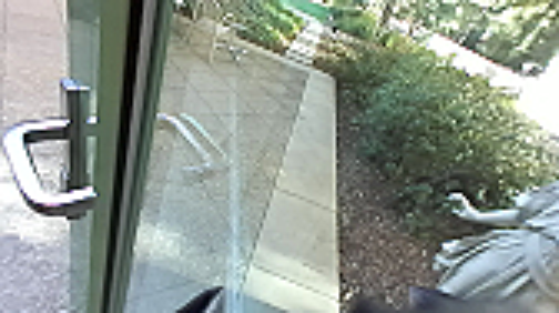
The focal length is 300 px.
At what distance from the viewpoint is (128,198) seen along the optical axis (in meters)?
0.48

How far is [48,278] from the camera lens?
118.3 centimetres

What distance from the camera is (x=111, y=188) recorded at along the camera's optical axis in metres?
0.45

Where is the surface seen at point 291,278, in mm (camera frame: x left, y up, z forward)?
(-55, -542, 1337)

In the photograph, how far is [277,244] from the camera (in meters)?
1.36

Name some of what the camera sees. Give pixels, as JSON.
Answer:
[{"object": "D-shaped silver handle", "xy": [24, 161]}, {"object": "pale statue", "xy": [500, 251]}]

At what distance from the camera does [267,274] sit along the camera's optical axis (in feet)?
4.31

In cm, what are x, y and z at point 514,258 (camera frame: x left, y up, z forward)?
(-70.9, -30.6, 90.2)

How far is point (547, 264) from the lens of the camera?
0.89m

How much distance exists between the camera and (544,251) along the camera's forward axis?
0.89 meters

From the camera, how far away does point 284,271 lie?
1.34m
